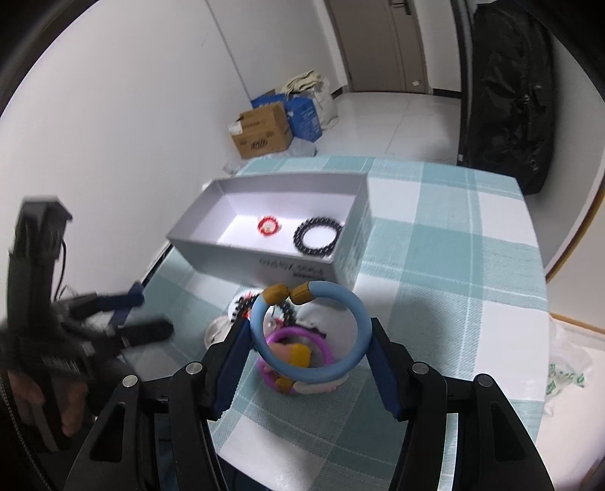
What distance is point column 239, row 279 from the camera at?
210 mm
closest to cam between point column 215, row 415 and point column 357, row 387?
point column 215, row 415
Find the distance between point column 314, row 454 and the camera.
115 mm
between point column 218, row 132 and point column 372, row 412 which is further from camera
point column 218, row 132
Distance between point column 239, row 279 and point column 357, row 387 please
139 mm
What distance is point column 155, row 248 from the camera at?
903 mm
